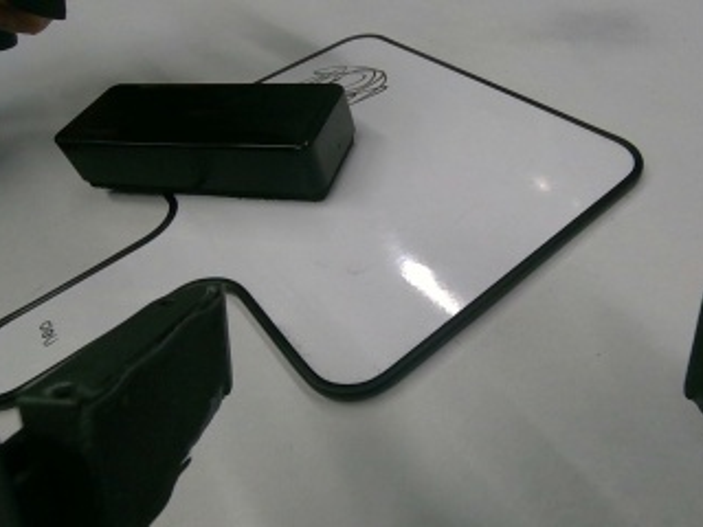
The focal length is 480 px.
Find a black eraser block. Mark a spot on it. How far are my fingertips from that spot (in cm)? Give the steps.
Where the fingertips would meet: pixel (445, 291), depth ≈ 11.2 cm
Black eraser block: pixel (207, 124), depth ≈ 19.9 cm
Ahead = object depth − fingertip depth = 19.9 − 11.2 = 8.7 cm
Right of the fingertips ≈ -9.3 cm
Down from the fingertips ≈ -6.5 cm
Straight-line distance = √(ahead² + right² + down²) = √(8.7² + (-9.3)² + (-6.5)²) = 14.3 cm
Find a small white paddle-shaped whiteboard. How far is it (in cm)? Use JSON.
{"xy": [460, 198], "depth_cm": 19.4}
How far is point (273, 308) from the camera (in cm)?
16.9
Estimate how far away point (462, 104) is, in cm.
23.8
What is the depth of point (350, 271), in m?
0.177
